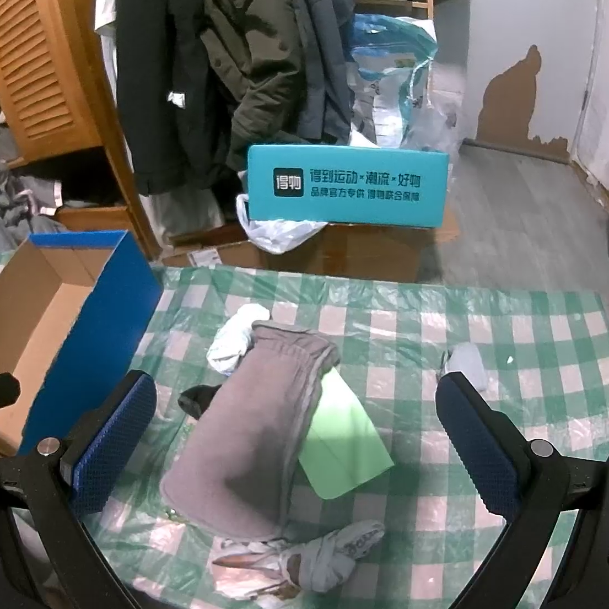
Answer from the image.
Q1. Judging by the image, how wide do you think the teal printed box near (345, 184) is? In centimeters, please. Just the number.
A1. 13.5

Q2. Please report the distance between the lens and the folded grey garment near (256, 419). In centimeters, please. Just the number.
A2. 26.1

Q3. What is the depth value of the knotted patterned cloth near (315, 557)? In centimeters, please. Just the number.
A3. 19.2

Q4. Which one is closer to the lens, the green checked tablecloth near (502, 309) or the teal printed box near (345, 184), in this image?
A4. green checked tablecloth

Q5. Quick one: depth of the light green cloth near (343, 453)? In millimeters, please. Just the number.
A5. 295

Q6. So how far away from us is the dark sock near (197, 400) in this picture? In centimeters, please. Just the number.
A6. 29.9

